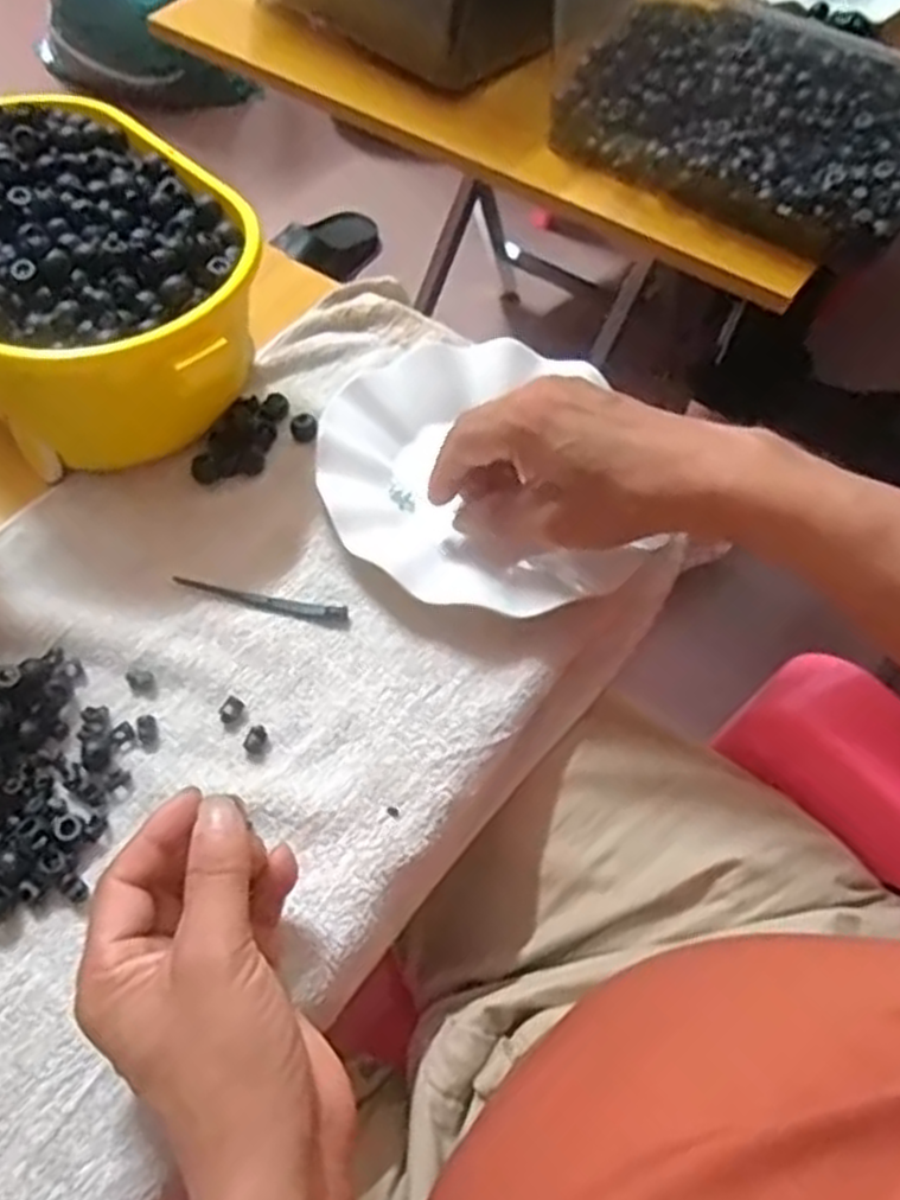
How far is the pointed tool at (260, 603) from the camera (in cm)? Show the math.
Edges: (175, 583), (349, 614)
Physical size parallel to the image plane ~ 9.0 cm
Apparent size = sqrt((349 - 175)**2 + (614 - 583)**2) = 177 px
Focal length ~ 930 px
Distance = focal length * physical size / apparent size = 930 * 9.0 / 177 = 47.3 cm
